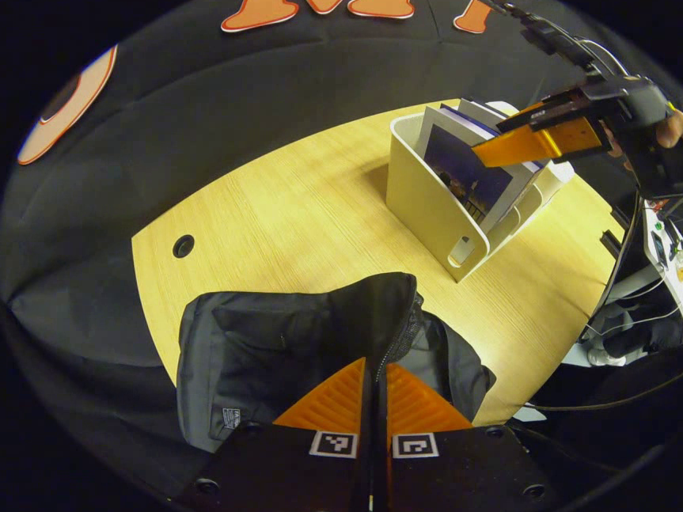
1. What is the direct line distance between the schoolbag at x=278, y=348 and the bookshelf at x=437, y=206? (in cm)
32.2 cm
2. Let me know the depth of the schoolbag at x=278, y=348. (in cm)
32.3 cm
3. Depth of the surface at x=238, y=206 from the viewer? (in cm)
52.9 cm
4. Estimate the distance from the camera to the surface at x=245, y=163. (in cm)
58.0 cm
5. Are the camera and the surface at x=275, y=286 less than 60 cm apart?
yes
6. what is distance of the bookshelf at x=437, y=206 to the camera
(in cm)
34.1 cm
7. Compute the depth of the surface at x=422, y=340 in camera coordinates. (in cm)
34.1 cm
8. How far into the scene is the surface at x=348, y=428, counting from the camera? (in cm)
7.5 cm
